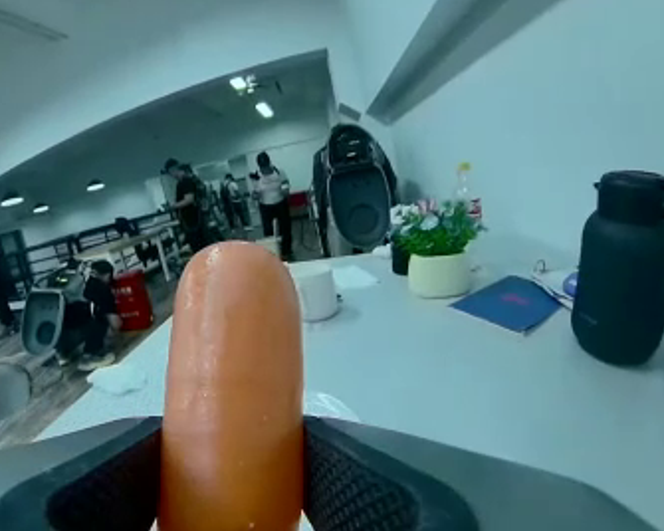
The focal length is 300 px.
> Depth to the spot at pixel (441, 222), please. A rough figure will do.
23 in.
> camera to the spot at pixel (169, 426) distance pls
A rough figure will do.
3 in.
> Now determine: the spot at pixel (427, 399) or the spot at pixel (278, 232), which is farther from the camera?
The spot at pixel (278, 232).
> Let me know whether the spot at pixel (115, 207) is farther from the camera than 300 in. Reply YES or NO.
NO.
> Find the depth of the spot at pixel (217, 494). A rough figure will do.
3 in.
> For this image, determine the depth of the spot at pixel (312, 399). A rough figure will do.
13 in.
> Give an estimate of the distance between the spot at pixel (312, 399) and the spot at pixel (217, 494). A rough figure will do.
11 in.
